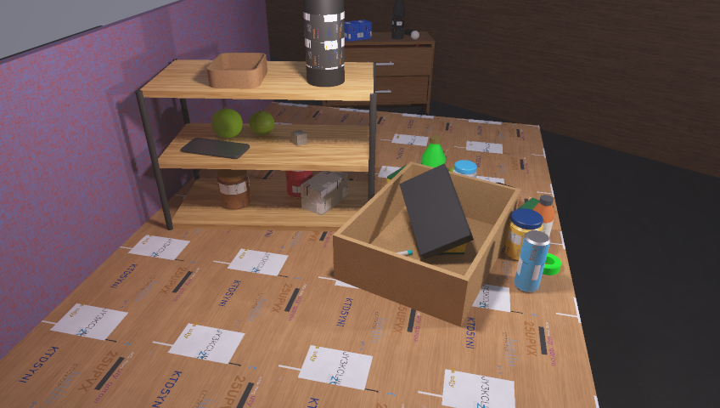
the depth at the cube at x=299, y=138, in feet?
4.2
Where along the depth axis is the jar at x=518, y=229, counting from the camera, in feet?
3.8
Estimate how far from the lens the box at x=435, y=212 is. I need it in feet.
3.9
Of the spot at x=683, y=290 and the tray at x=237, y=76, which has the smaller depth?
tray at x=237, y=76
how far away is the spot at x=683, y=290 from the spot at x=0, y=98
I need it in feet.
7.9
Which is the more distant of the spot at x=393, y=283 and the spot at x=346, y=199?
spot at x=346, y=199
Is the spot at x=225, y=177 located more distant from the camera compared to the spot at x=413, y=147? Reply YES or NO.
NO
